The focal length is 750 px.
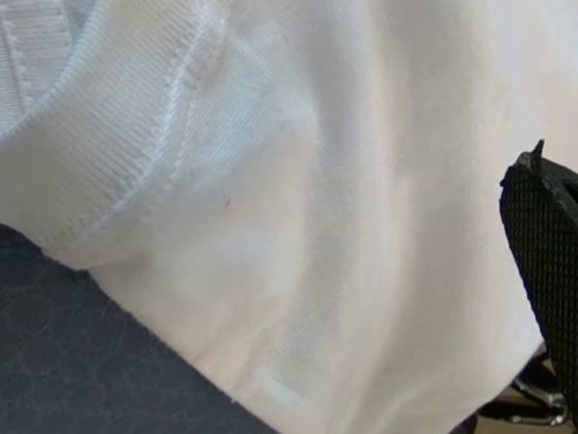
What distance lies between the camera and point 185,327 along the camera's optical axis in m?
0.131

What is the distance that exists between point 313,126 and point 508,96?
4.1cm

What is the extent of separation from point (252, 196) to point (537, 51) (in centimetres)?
6.8

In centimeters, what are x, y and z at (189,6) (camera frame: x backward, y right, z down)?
(-10.8, -1.5, -3.1)

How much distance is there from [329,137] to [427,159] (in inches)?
0.96

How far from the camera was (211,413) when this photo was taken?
171 millimetres

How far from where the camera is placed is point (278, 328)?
145 mm

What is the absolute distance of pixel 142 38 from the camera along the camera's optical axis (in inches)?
4.25

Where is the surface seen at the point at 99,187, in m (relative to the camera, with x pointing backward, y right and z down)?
(-0.109, -0.028, -0.004)

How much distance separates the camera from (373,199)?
0.471 ft

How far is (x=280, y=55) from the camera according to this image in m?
0.126

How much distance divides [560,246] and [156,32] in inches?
2.49

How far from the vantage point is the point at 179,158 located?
0.116m

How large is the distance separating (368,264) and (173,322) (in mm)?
40

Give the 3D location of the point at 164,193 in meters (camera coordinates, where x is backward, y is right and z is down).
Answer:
(-0.117, -0.020, -0.004)

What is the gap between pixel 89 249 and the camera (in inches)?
4.50

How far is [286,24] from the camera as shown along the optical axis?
12.4 cm
